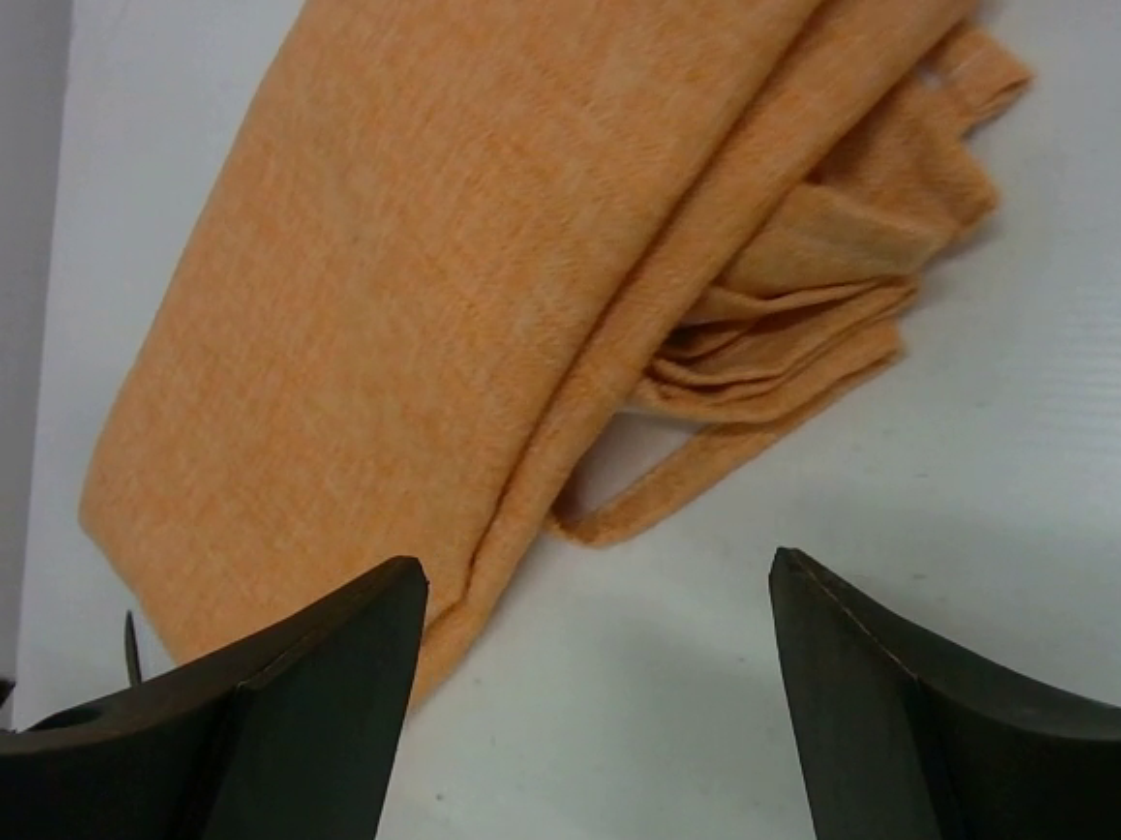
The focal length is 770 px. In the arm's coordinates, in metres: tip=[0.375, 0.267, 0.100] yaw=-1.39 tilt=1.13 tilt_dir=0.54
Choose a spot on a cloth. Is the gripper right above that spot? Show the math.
Cloth: at (496, 223)
Spot straight below the gripper: (763, 568)
Error right in the picture ≈ -0.046 m
Error up in the picture ≈ 0.091 m
Picture right, in the arm's axes = (cos(yaw), sin(yaw)) = (cos(-1.39), sin(-1.39)) = (0.180, -0.984)
Picture up, in the arm's axes = (-sin(yaw), cos(yaw)) = (0.984, 0.180)
Move = error right × picture right + error up × picture up = -0.046 × (0.180, -0.984) + 0.091 × (0.984, 0.180) = (0.081, 0.062) m
Target = tip + move = (0.375, 0.267) + (0.081, 0.062) = (0.456, 0.329) m
Distance to move = √(0.081² + 0.062²) = 0.102 m
Lined up (within 0.02 m)? 0.102 ≥ 0.02, so no
